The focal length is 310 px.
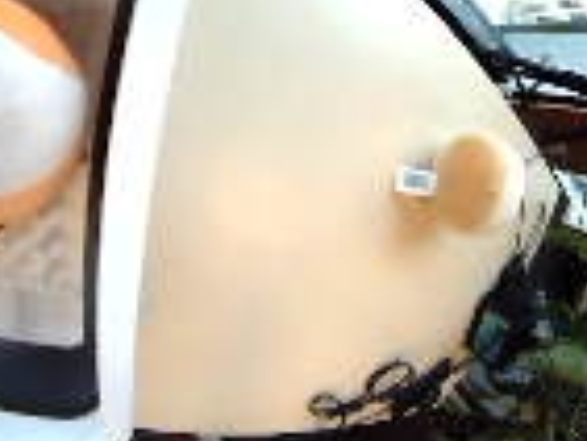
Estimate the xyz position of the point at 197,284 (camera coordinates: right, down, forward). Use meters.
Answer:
(-0.087, 0.063, 0.288)

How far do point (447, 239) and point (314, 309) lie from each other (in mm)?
218

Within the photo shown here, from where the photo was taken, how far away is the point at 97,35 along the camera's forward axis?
0.533ft

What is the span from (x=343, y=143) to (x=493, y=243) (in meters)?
0.39

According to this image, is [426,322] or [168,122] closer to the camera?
[168,122]

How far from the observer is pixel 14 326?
216mm

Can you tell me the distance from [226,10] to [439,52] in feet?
0.82

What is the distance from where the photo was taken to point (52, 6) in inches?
5.58

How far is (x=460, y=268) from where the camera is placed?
0.48m

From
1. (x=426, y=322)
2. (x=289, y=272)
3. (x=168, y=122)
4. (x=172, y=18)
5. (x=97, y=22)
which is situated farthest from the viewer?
(x=426, y=322)

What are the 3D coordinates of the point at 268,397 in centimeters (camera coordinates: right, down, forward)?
(-2.6, 23.5, 40.0)

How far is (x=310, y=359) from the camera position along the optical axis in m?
0.40

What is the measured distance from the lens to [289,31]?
0.23 metres

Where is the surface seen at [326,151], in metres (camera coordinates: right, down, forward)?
(0.032, -0.064, 0.295)

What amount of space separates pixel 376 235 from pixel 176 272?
0.22m

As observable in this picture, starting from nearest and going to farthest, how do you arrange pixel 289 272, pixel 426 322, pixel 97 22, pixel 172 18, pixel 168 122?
1. pixel 172 18
2. pixel 97 22
3. pixel 168 122
4. pixel 289 272
5. pixel 426 322

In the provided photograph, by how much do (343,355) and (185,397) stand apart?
0.21m

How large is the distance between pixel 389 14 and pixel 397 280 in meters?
0.32

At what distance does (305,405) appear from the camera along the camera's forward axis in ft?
1.46

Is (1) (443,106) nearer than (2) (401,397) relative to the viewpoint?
Yes

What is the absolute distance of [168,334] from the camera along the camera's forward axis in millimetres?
296

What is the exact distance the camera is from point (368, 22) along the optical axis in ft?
0.86

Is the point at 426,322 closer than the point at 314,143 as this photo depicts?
No
